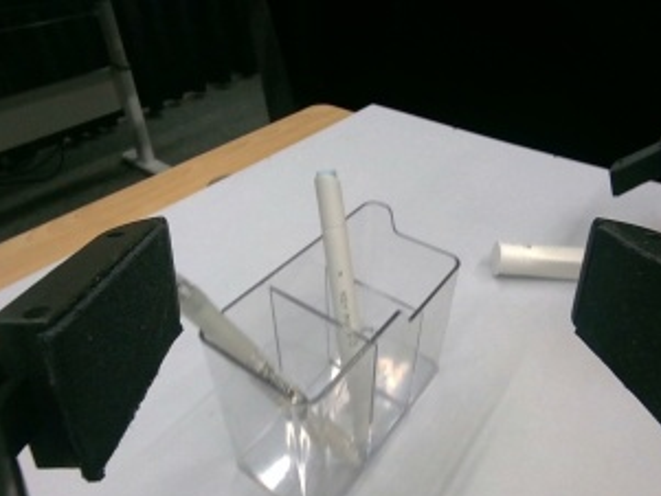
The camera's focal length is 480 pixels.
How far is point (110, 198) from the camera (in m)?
0.509
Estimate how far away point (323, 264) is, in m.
0.255
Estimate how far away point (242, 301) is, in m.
0.213
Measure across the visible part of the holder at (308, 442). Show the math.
Real size: about 15.0 cm
Edge pixels: (237, 460), (407, 237)
Size in the image = sqrt((407 - 237)^2 + (460 - 237)^2) = 280 px
